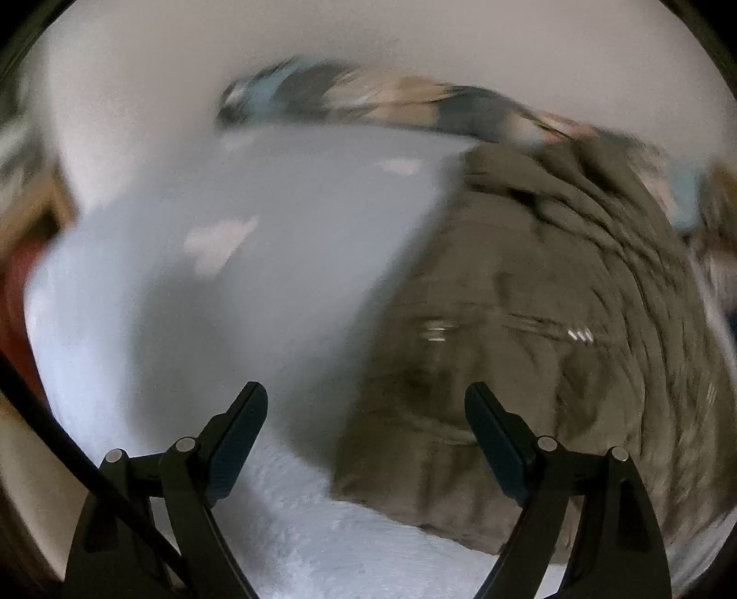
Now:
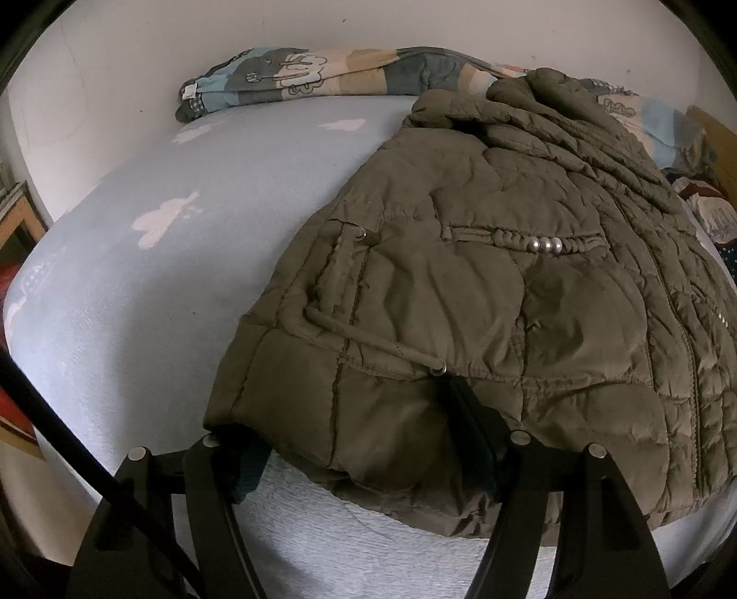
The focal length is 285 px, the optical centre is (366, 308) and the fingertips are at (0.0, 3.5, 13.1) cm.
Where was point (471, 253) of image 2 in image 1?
[525, 341]
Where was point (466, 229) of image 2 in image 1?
[522, 319]
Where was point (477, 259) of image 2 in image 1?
[529, 347]
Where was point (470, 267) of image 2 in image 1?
[524, 358]
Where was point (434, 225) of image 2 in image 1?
[499, 313]
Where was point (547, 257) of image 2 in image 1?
[580, 348]
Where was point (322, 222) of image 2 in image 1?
[410, 305]
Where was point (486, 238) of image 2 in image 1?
[537, 328]
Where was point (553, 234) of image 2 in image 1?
[586, 325]
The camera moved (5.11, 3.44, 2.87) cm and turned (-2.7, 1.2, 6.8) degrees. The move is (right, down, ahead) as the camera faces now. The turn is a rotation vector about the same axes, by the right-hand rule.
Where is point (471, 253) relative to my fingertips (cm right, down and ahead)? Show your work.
In image 1: (525, 341)
Lens distortion: too large to triangulate
Depth by eye: about 15.0 cm
Right of the camera: about 5.9 cm
Down from the camera: about -3.1 cm
From the fingertips = (right, down, depth) - fingertips = (5.9, -3.1, 15.0) - (0.0, 3.5, 13.1) = (5.9, -6.6, 1.9) cm
If I closed now, would that point be between the fingertips? no
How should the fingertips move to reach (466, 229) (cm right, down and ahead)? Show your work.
In image 1: (522, 319)
Lens distortion: too large to triangulate
Depth by eye: about 16.1 cm
Right of the camera: about 6.1 cm
Down from the camera: about -4.8 cm
From the fingertips = (right, down, depth) - fingertips = (6.1, -4.8, 16.1) - (0.0, 3.5, 13.1) = (6.1, -8.3, 3.0) cm
If I closed now, would that point be between the fingertips? no
